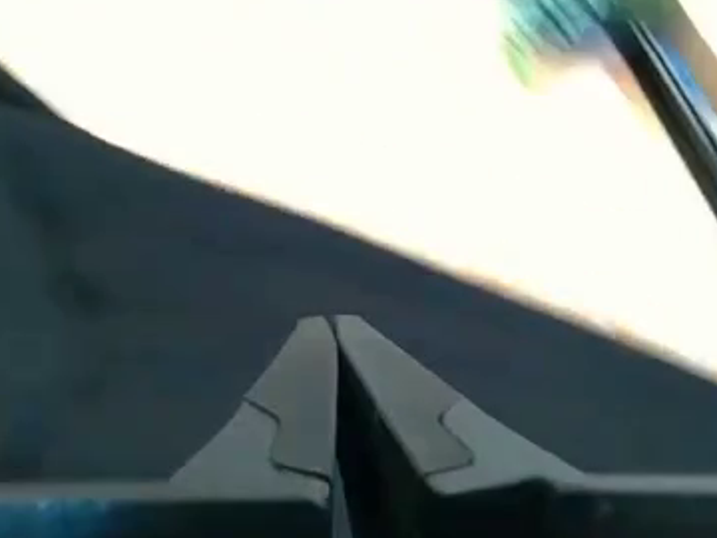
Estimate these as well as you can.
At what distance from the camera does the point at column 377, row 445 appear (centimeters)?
7.8 cm

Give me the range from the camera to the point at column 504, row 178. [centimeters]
43.6 cm

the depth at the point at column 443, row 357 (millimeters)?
338 mm

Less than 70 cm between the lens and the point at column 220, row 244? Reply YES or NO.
YES

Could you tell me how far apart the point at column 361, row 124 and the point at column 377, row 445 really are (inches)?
13.8 in

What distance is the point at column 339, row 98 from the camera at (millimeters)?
414 mm

